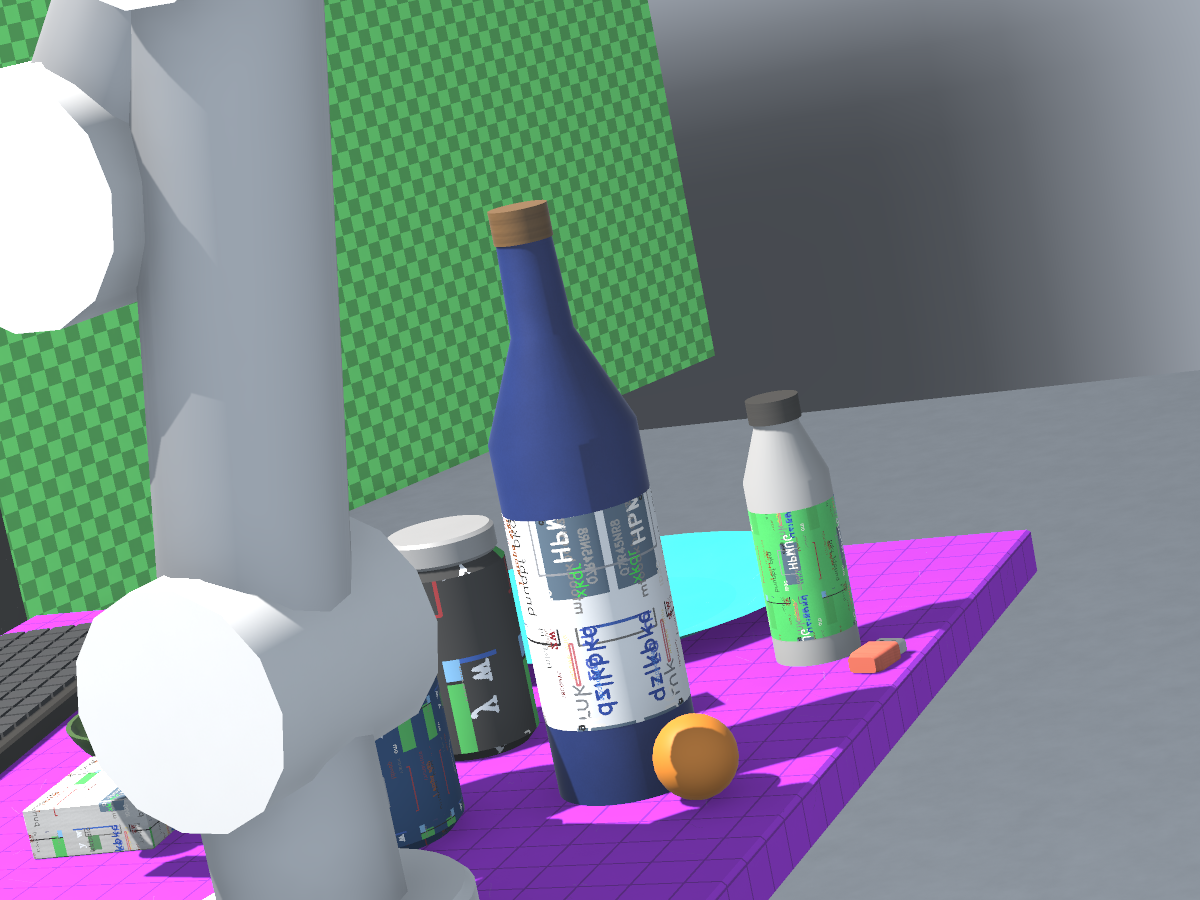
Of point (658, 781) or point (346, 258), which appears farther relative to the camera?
point (346, 258)

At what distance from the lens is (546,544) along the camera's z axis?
56.91 inches

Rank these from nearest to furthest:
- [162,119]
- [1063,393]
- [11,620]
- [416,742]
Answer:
[162,119] < [416,742] < [11,620] < [1063,393]

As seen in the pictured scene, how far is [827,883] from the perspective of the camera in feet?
12.03

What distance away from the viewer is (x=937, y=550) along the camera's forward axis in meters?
1.83

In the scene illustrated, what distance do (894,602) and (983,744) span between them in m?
2.39

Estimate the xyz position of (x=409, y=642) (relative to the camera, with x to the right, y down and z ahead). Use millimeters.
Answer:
(-83, 84, 1283)

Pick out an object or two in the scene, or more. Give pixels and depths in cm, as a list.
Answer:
- bottle (797, 537): 162.4 cm

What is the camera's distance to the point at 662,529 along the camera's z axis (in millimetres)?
5695

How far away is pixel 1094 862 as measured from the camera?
3562mm

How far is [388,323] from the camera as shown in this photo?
21.458ft

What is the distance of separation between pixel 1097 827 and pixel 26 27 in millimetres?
3039

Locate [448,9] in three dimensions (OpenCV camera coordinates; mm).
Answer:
(-347, -1009, 6706)

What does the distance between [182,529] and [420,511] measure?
5068 mm

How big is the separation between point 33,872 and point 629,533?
1.233 feet

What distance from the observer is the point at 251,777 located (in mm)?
1221

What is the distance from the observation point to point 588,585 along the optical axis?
1446mm

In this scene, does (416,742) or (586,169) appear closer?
(416,742)
